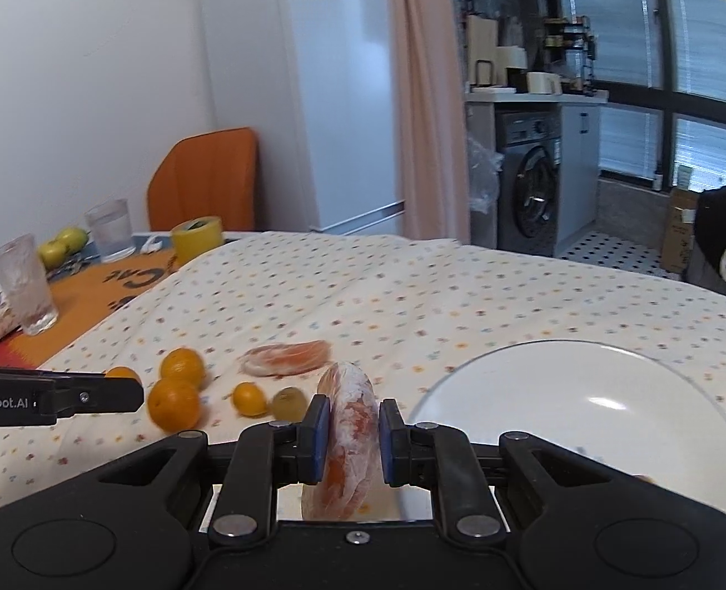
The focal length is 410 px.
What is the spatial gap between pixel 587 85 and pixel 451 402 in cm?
266.6

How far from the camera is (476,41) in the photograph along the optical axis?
1396 millimetres

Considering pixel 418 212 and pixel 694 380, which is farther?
pixel 418 212

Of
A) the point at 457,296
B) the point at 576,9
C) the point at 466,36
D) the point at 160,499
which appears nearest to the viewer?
the point at 160,499

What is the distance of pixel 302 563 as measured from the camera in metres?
0.048

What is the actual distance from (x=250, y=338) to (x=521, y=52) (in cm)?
214.0

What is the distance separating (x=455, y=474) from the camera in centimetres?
7.3

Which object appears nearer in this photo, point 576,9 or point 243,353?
point 243,353

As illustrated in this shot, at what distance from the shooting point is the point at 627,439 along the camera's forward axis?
213mm

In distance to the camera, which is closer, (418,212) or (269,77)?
(269,77)

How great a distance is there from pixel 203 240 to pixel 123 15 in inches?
42.41

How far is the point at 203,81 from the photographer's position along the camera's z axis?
1228 millimetres

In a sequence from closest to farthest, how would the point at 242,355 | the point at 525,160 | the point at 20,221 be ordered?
the point at 242,355 < the point at 20,221 < the point at 525,160

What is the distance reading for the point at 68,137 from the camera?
988mm

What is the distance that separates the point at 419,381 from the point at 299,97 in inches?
34.07

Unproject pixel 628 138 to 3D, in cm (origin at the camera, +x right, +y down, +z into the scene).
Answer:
(170.9, -101.7, 213.4)

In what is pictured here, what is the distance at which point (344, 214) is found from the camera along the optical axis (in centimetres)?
113.8

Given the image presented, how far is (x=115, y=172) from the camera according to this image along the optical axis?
3.748 feet

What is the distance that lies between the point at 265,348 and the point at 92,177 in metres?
1.177

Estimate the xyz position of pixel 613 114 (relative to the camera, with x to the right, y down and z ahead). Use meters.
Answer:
(1.618, -1.180, 2.145)

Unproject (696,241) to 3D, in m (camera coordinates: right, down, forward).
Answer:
(0.867, -0.146, 0.814)

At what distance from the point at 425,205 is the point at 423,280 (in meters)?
0.876

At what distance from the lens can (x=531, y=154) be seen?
5.424ft
